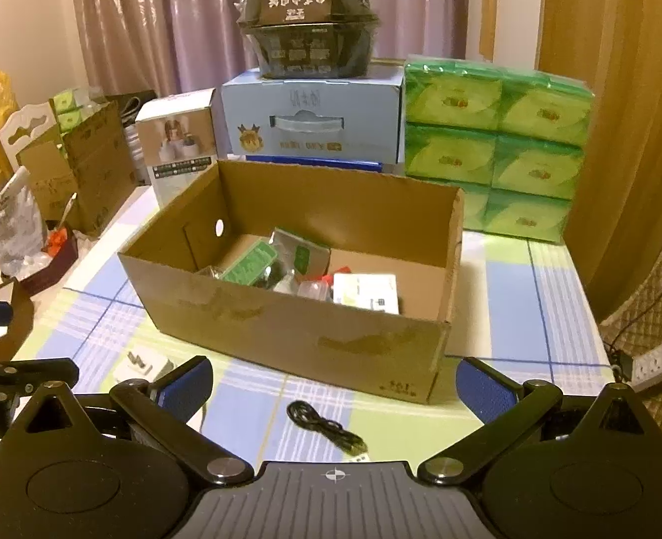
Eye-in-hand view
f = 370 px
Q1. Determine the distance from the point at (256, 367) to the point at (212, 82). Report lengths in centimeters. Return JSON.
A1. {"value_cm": 146.7}

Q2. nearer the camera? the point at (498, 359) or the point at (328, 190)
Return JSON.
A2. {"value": "point at (498, 359)"}

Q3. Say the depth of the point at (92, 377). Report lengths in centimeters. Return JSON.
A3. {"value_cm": 37.4}

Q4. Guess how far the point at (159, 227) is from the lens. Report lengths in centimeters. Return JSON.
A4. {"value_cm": 40.1}

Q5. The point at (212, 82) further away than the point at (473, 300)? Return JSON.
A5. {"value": true}

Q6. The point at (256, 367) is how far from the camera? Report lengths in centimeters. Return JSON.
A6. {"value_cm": 39.2}

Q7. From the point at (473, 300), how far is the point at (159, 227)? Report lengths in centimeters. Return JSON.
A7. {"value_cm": 39.3}

